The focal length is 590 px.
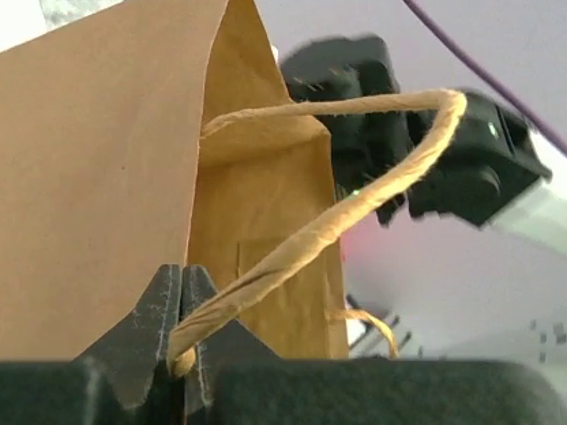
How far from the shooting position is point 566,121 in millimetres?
777

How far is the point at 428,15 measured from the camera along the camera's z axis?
82.3 centimetres

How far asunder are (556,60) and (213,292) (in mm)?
757

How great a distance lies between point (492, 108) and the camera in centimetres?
41.1

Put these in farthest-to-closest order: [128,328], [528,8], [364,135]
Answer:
[528,8]
[364,135]
[128,328]

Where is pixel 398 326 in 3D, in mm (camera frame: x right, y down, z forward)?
(177, 180, 970)

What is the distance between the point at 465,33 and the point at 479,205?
488 millimetres

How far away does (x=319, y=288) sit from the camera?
0.262 meters

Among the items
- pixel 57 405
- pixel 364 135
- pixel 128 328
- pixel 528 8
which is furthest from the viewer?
pixel 528 8

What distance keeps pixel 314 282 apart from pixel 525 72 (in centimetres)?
63.1

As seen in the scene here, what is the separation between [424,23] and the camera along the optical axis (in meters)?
0.830

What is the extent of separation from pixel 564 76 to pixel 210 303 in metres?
0.766

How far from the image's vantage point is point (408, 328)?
0.975 m

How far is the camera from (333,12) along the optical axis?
895mm

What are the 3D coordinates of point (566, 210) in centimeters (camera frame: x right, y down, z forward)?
(18.0, -0.2, 40.8)

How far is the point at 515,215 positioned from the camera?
408mm

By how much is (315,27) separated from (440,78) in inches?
8.15

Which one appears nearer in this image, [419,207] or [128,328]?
[128,328]

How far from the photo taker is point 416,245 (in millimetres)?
930

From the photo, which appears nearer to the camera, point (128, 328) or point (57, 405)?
point (57, 405)

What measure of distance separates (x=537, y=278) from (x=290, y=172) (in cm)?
65.9

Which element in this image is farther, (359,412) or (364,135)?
(364,135)

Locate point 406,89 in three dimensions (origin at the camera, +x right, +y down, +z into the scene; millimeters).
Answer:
(172, -177, 867)
